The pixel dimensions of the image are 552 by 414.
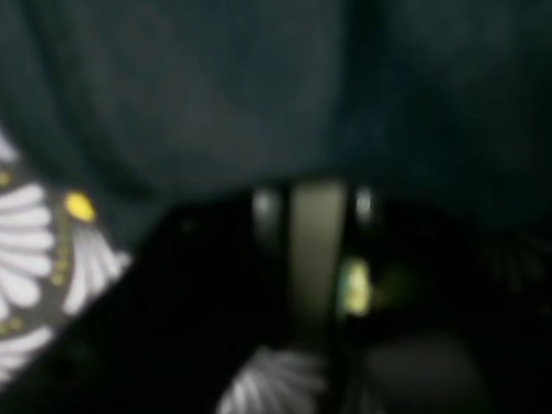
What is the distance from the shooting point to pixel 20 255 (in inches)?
4.27

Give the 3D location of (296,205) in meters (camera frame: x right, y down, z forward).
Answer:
(0.003, 0.000, 0.097)

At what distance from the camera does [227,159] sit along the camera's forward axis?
104mm

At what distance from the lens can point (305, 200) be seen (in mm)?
97

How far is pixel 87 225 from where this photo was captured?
0.107m

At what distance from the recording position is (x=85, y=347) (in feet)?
0.218

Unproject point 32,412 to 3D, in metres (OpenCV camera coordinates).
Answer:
(-0.022, 0.019, 0.057)

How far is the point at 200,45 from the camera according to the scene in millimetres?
103

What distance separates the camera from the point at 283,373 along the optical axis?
118mm

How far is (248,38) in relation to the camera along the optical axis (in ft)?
0.334

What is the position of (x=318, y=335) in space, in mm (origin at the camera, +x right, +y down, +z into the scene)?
(8, 22, 105)

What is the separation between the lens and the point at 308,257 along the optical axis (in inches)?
3.92
